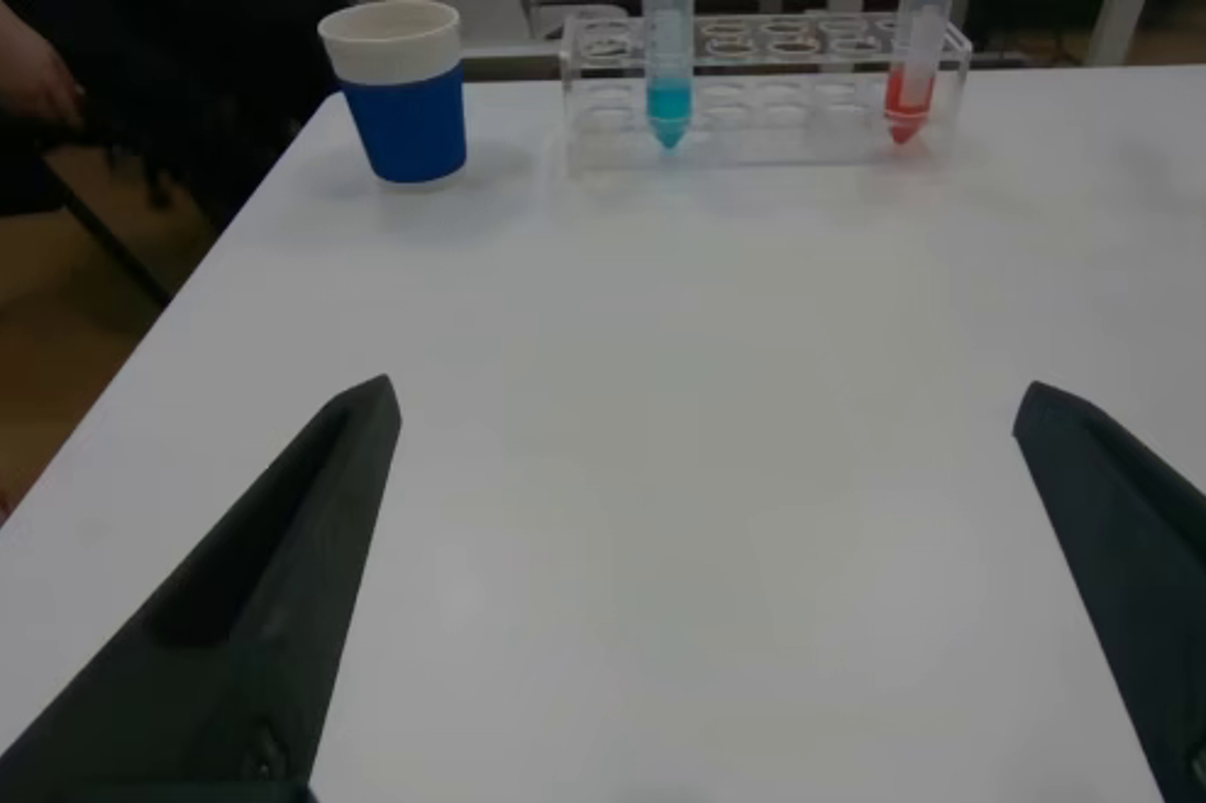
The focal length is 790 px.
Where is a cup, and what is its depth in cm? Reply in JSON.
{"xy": [406, 64], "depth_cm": 42.5}
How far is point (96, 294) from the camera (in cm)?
173.3
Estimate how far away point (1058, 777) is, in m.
0.219
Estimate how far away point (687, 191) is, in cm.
47.6
